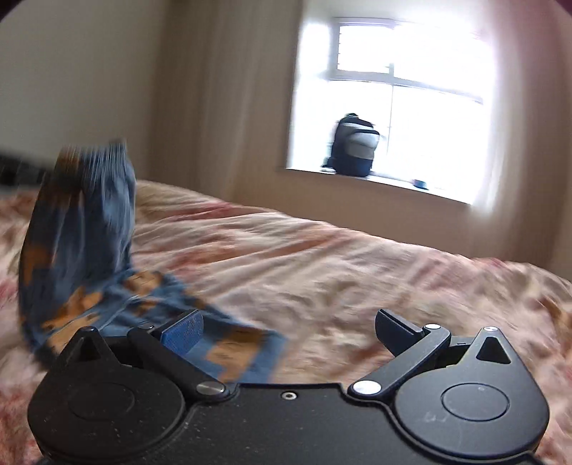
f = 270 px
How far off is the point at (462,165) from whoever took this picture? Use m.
1.83 meters.
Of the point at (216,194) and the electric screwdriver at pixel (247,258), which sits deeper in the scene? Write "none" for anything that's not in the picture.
none
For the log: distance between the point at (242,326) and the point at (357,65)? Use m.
2.51 meters.
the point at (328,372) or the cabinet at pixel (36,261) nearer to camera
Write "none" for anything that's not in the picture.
none
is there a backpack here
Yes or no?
Yes.
